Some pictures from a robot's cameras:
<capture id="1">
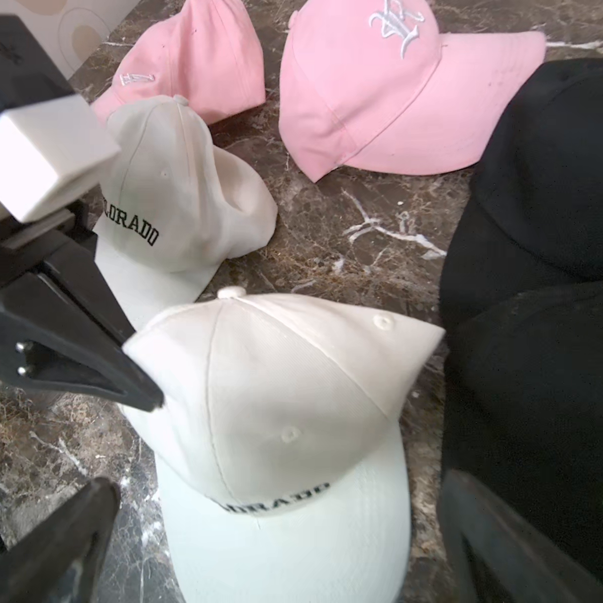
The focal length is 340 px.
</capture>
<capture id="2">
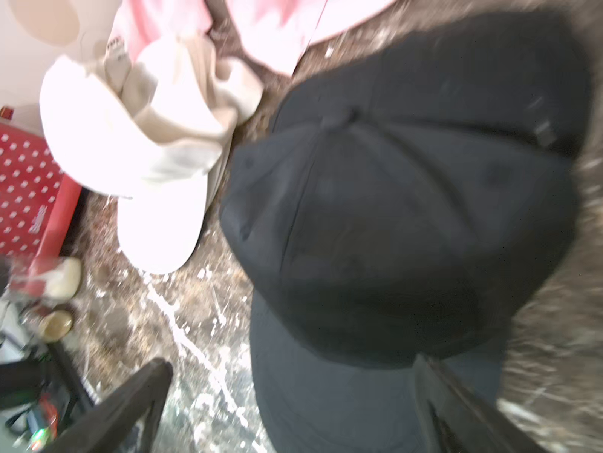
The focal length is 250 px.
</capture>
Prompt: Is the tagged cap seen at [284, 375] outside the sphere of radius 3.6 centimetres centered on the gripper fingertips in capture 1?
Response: yes

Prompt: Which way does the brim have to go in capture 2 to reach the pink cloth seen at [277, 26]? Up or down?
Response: up

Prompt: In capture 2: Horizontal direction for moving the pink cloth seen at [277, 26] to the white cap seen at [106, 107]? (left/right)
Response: left

